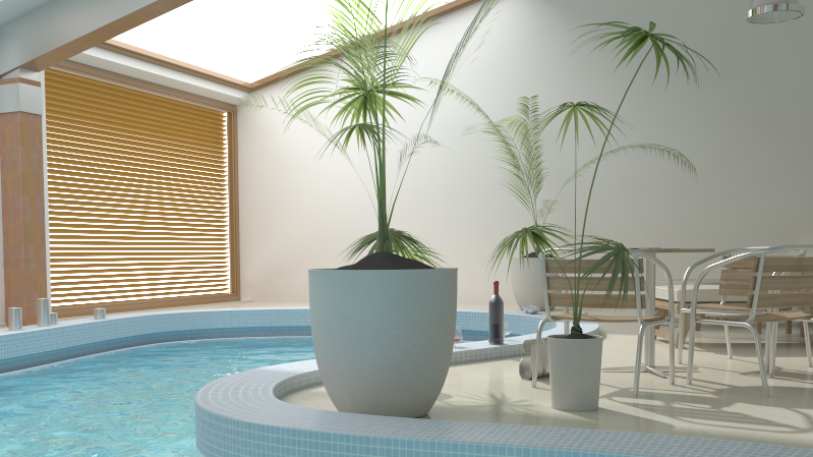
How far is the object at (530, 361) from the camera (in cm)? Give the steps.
Edge pixels: (531, 339), (531, 379)
Physical size ≈ 22.8 cm
Size in the image = 379 − 339 = 40 px
Focal length ≈ 900 px
Depth = focal length × physical size / size in the image = 900 × 22.8 / 40 = 513.0 cm
